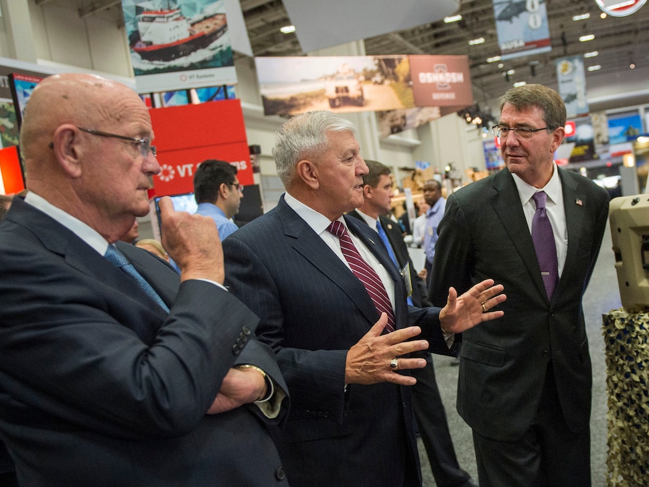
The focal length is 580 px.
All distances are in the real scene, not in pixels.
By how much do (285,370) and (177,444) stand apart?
1.74ft

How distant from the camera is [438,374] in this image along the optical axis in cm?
532

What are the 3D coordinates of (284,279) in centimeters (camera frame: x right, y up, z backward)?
(-12, -11, -171)

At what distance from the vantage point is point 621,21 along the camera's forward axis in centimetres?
2295

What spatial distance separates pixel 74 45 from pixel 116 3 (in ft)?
4.34

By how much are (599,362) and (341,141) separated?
397cm

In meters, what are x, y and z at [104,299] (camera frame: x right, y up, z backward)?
(-0.41, -0.10, -1.07)

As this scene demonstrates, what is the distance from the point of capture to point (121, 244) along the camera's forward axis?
143cm

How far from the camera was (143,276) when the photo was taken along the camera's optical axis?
4.35 feet

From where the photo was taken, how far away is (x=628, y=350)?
2.20m

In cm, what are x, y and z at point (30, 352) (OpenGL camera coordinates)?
(-50, -18, -98)

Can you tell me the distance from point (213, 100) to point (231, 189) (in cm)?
161

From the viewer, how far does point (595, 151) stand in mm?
30729

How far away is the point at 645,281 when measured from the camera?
2.17 m

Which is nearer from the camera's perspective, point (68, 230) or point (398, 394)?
point (68, 230)

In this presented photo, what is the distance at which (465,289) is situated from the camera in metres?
2.50

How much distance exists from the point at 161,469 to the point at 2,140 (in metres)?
6.00

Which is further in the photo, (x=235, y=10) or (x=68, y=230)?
(x=235, y=10)

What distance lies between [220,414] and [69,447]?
0.99ft

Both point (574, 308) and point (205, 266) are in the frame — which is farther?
point (574, 308)

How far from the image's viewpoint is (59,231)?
3.59 ft

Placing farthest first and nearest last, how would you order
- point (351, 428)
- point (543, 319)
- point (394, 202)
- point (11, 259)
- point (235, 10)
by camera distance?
point (394, 202) > point (235, 10) > point (543, 319) > point (351, 428) > point (11, 259)

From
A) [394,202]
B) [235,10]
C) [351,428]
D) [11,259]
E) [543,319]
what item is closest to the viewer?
[11,259]
